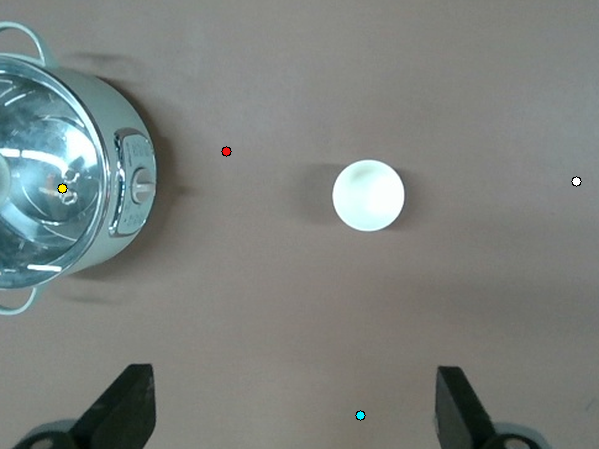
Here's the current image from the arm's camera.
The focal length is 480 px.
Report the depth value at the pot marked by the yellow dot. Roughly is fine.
~56 centimeters
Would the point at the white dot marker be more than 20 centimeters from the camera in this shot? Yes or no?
yes
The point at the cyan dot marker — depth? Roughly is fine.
~64 centimeters
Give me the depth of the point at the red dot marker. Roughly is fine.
~61 centimeters
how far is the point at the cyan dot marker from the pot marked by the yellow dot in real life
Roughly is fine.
~47 centimeters
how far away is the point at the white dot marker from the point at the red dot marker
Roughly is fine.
~44 centimeters
